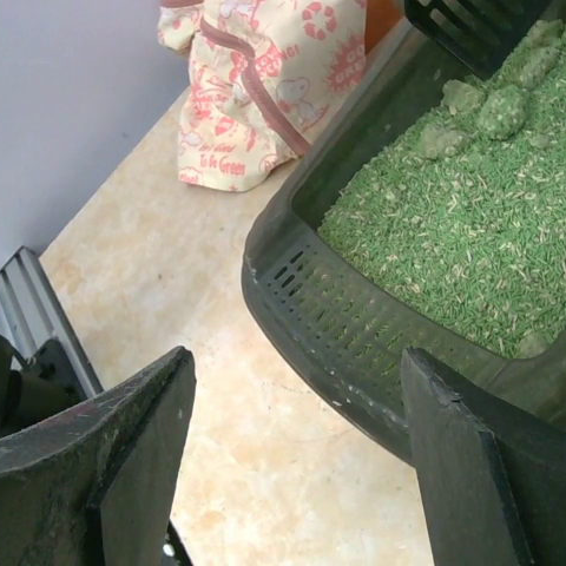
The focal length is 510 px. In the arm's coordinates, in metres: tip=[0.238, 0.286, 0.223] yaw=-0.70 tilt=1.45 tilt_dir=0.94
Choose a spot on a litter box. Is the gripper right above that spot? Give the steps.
Litter box: at (340, 327)
Going straight down, the gripper lands at: (465, 485)
Error right in the picture ≈ -0.046 m
Error up in the picture ≈ 0.083 m
Picture right, in the arm's axes = (cos(yaw), sin(yaw)) = (cos(-0.70), sin(-0.70)) = (0.765, -0.644)
Picture up, in the arm's axes = (-sin(yaw), cos(yaw)) = (0.644, 0.765)
Move = error right × picture right + error up × picture up = -0.046 × (0.765, -0.644) + 0.083 × (0.644, 0.765) = (0.018, 0.093) m
New position = tip + move = (0.238, 0.286) + (0.018, 0.093) = (0.256, 0.379) m
Length of the move = √(0.018² + 0.093²) = 0.095 m
Lined up (within 0.02 m)? 0.095 ≥ 0.02, so no
